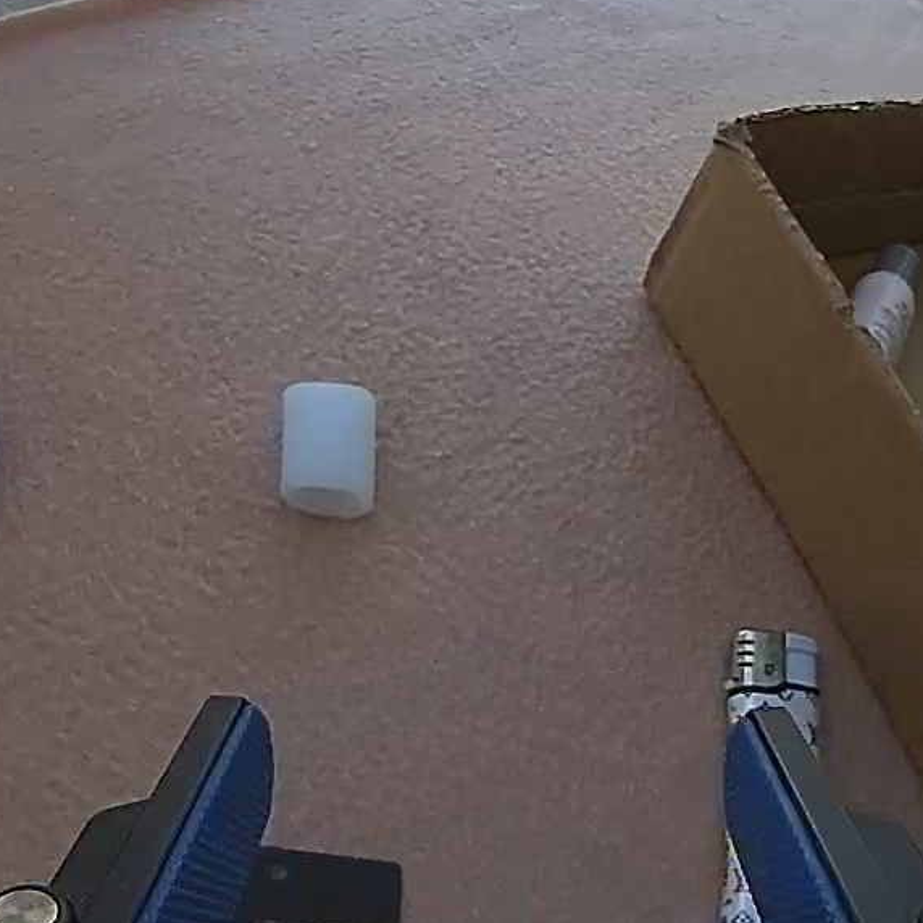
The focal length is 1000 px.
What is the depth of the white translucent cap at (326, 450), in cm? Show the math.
True size ≈ 3.1 cm
Edge pixels: (325, 515), (329, 383)
Size in the image = √((329 − 325)² + (515 − 383)²) = 132 px
Depth = focal length × true size ÷ size in the image = 1000 × 3.1 ÷ 132 = 23.5 cm
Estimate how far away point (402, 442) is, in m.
0.239
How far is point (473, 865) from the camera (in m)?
0.191
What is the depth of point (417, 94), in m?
0.308
